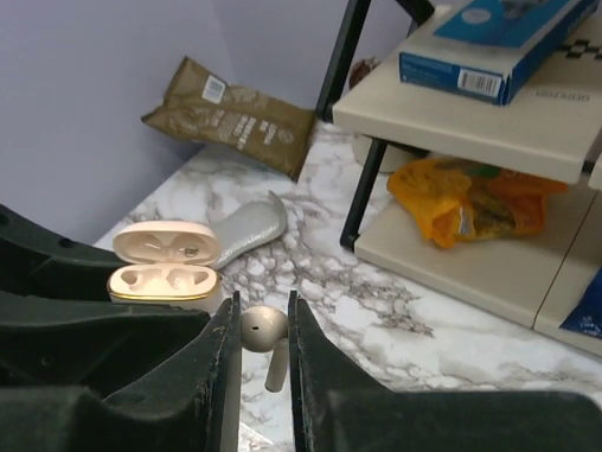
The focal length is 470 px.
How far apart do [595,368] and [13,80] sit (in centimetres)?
79.2

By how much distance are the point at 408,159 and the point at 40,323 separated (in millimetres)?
599

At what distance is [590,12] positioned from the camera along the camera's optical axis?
49.7cm

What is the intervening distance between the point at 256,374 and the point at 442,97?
14.22 inches

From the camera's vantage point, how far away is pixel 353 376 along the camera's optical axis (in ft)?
0.277

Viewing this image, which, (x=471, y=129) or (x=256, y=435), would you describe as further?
(x=256, y=435)

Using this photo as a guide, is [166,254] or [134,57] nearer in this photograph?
[166,254]

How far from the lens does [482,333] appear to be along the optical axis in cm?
52.3

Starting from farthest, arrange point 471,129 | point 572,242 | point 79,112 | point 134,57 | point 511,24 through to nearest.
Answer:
point 134,57, point 79,112, point 572,242, point 511,24, point 471,129

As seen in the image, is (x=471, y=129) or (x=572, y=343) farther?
(x=572, y=343)

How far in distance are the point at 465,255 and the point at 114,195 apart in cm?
58.9

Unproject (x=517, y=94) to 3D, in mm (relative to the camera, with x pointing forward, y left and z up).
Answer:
(435, -197, 120)

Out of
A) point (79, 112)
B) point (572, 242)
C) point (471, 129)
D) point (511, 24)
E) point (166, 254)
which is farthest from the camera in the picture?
point (79, 112)

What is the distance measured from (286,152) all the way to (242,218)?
0.146m

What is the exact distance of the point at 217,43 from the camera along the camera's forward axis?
35.62 inches

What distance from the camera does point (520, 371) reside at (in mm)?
484

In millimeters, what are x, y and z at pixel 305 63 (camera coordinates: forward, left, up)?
(842, -7, 288)

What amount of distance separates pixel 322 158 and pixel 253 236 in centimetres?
21.2

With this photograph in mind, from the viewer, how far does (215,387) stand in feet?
0.268

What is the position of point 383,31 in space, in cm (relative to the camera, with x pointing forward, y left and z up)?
(71.0, -12.2, 28.9)

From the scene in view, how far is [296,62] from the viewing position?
0.852 metres

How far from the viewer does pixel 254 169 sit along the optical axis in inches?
32.39

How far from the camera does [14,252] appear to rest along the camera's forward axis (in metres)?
0.224
